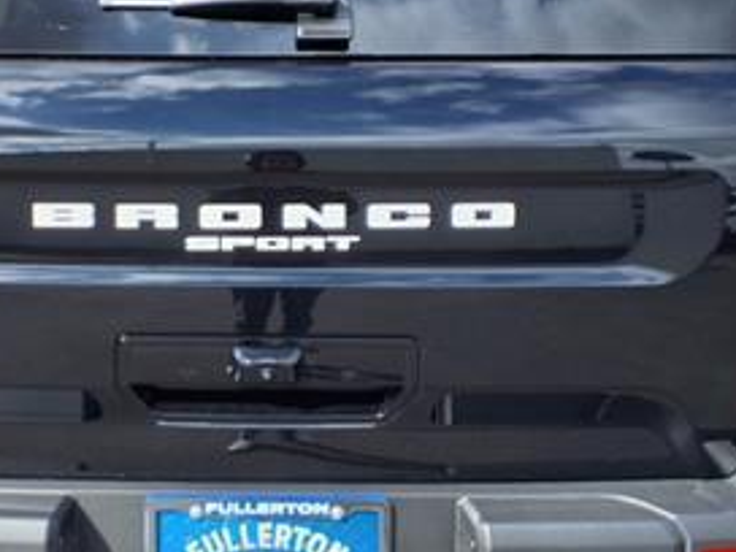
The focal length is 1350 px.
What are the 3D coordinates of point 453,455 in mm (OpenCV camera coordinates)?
(135, 289, 2204)

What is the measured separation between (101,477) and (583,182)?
90cm

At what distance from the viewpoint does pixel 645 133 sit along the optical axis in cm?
216

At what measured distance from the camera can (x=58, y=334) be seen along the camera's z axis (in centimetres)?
211

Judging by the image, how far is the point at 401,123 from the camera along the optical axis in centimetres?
211

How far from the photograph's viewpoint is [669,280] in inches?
85.9

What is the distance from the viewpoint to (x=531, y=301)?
2.16 meters

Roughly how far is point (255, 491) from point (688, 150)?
0.87 m

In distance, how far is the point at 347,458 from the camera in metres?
2.18

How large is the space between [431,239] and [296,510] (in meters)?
0.48

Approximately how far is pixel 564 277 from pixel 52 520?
2.93ft

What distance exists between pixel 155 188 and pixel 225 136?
14 centimetres

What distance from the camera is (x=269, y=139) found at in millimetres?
2089

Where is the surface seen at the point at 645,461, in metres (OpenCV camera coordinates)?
(0.45, 0.30, 2.25)

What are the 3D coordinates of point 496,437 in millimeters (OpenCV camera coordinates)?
(204, 258, 2210)

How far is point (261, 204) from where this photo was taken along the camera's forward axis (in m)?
2.10

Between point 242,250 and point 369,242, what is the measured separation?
20cm

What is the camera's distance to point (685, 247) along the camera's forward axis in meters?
2.18
